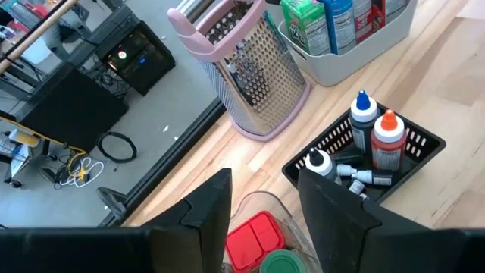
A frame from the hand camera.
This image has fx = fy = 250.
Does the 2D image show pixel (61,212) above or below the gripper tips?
below
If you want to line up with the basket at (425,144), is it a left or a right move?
right
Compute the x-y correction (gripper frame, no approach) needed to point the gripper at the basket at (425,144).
right 204 mm, down 49 mm
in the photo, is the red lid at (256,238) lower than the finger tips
yes
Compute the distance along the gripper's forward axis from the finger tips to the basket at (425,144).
about 172 mm
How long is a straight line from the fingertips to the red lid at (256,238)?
about 185 mm
